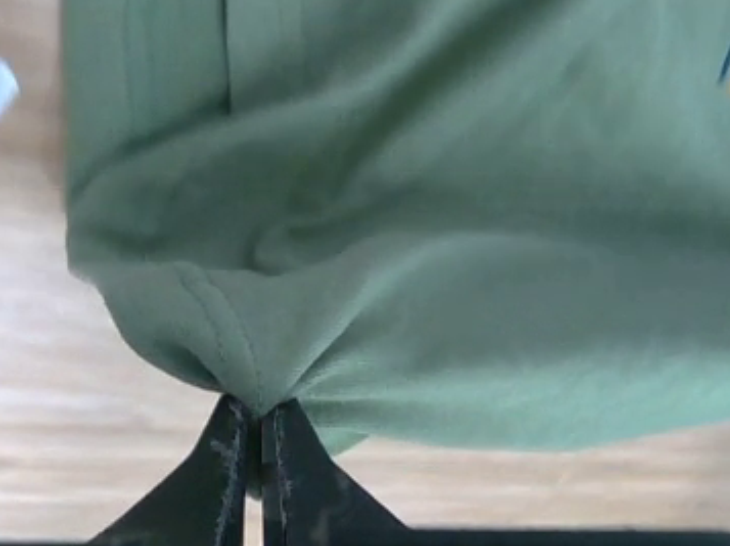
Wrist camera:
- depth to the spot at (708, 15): 28.5 centimetres
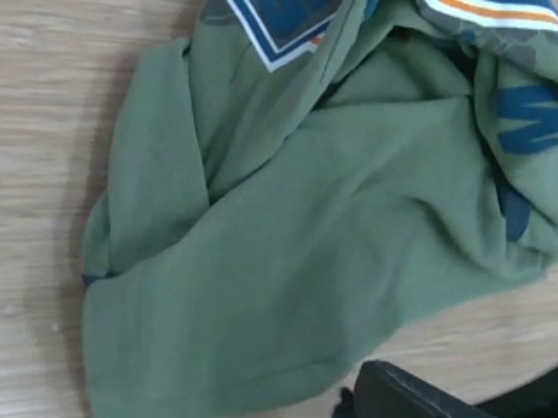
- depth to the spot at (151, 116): 27.9 centimetres
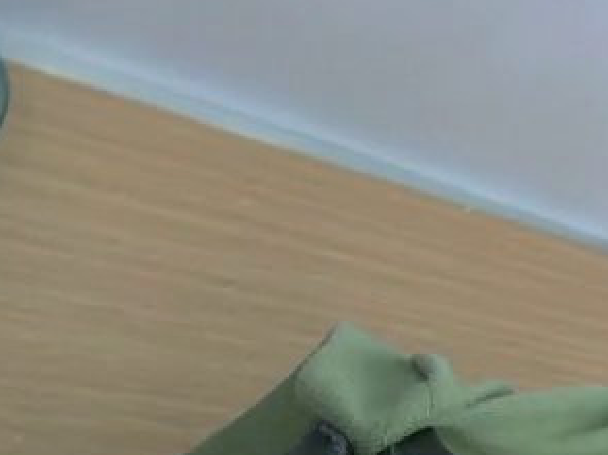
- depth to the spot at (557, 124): 83.6 centimetres
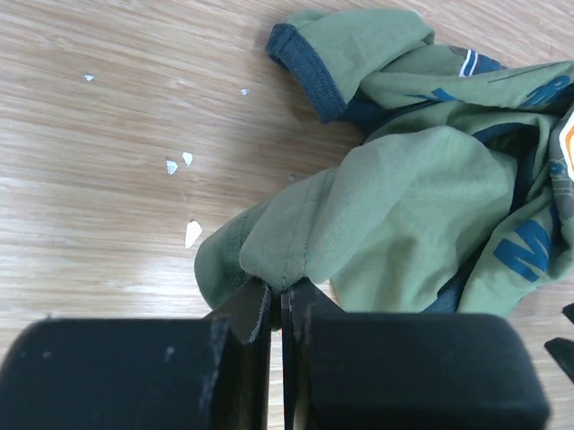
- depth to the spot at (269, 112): 21.8 centimetres
